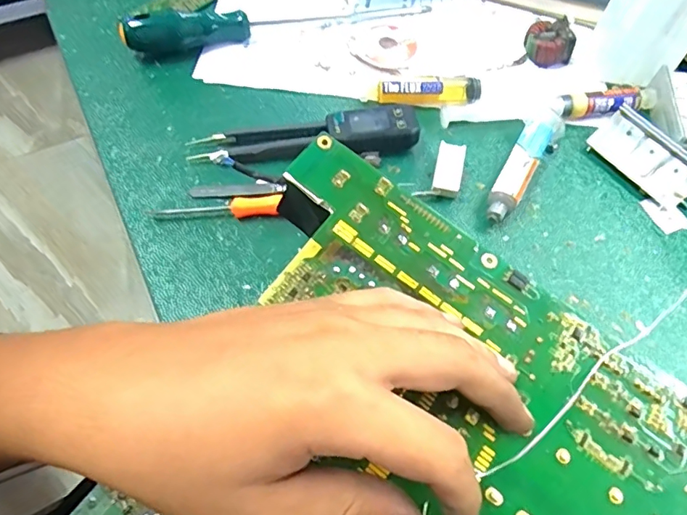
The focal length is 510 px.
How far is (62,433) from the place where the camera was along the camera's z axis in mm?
154

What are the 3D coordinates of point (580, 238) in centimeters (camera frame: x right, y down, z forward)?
(14.9, -1.2, 31.4)

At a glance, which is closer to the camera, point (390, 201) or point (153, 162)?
point (390, 201)

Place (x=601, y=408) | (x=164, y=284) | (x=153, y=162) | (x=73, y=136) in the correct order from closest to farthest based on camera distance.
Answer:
(x=601, y=408), (x=164, y=284), (x=153, y=162), (x=73, y=136)

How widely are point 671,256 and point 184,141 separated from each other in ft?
1.041

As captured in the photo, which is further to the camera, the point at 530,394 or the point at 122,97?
the point at 122,97

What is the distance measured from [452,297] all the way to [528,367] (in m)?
0.044

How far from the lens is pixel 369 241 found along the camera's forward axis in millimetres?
233

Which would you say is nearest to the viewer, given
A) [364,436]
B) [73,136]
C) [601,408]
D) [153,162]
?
[364,436]

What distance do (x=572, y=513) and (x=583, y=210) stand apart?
0.195m

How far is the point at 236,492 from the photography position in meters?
0.155

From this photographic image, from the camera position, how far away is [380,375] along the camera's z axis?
0.543ft

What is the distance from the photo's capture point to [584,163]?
340mm

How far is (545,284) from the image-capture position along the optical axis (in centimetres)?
29.7

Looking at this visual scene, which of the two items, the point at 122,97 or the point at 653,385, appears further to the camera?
the point at 122,97

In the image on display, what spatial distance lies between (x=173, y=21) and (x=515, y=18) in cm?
26.9

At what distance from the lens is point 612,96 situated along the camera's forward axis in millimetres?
351

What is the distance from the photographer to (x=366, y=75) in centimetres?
37.6

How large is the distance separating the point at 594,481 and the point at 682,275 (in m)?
0.165

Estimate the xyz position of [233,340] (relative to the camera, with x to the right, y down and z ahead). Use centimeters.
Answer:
(-3.6, 2.7, 16.6)

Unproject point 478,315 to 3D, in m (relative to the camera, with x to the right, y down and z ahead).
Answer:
(0.060, 0.026, 0.224)

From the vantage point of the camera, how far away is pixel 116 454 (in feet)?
0.490

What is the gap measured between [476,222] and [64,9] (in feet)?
1.180
